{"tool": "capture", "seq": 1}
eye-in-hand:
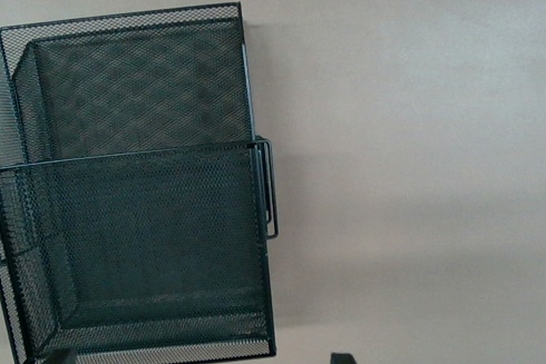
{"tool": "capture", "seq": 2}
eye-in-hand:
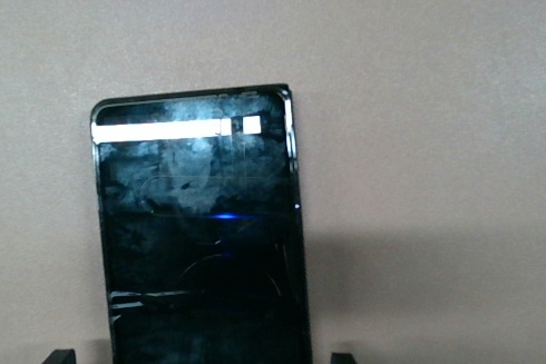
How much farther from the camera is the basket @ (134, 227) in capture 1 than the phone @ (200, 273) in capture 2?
37.1cm

